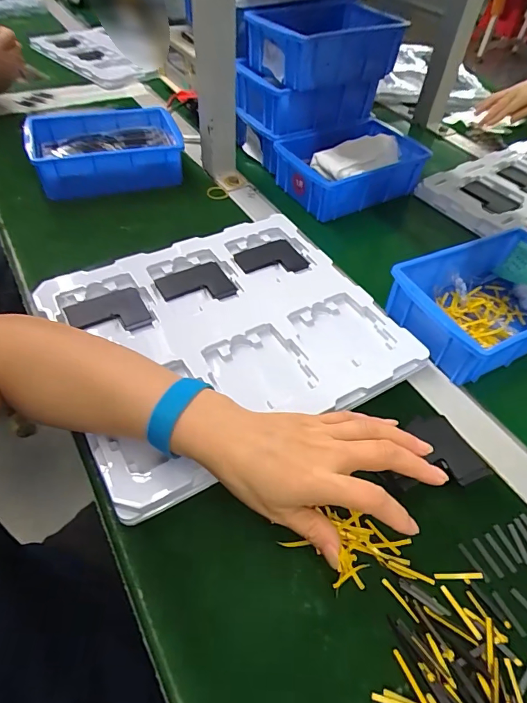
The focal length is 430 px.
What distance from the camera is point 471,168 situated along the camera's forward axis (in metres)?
0.683

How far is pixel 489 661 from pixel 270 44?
70.7 cm

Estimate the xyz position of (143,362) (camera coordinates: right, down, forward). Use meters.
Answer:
(-0.094, 0.009, 0.337)

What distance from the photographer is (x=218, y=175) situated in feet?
2.090

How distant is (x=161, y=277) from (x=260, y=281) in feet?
0.366

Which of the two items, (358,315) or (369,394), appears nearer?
(369,394)

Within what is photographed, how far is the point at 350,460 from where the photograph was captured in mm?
290

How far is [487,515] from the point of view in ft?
1.121

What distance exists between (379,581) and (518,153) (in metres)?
0.761

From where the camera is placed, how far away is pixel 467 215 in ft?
2.022

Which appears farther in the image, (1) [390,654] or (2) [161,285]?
(2) [161,285]

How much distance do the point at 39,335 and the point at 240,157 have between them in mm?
500

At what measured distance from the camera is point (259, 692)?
262 mm

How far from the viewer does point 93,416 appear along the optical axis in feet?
1.067

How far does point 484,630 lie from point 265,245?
0.432 m

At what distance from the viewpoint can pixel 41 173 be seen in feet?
1.791

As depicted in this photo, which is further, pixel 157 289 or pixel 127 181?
pixel 127 181

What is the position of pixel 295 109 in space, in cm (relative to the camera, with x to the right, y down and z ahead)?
(4.7, -35.1, 61.8)

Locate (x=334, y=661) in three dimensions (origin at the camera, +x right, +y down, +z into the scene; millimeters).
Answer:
(46, 201, 277)

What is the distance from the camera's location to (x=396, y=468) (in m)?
0.291

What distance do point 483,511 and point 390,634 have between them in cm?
12.3

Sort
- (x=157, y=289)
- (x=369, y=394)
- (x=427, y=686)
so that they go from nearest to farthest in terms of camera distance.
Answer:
(x=427, y=686) → (x=369, y=394) → (x=157, y=289)

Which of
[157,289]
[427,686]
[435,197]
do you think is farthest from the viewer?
[435,197]
